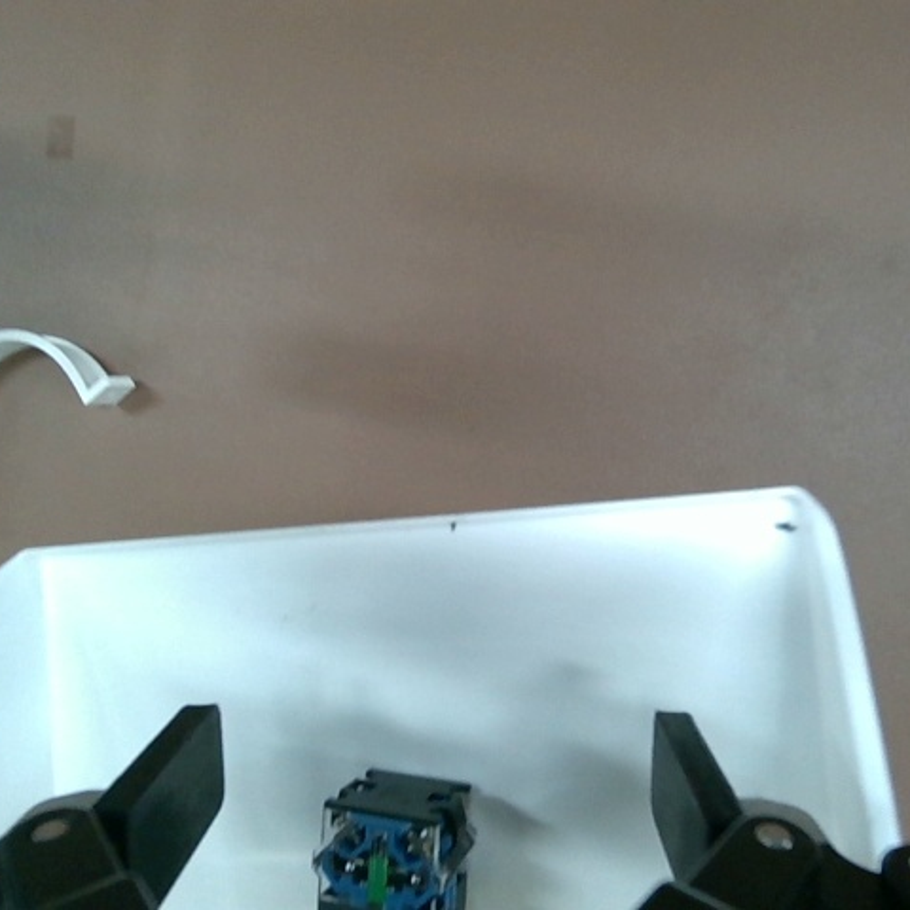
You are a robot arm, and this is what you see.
For this frame, decide whether the end effector is aligned with the button at (x=389, y=850) to within 3 cm.
Answer:
No.
How far must I push the gripper forward so the fingertips line up with the button at (x=389, y=850)?
Answer:
Approximately 2.1 cm.
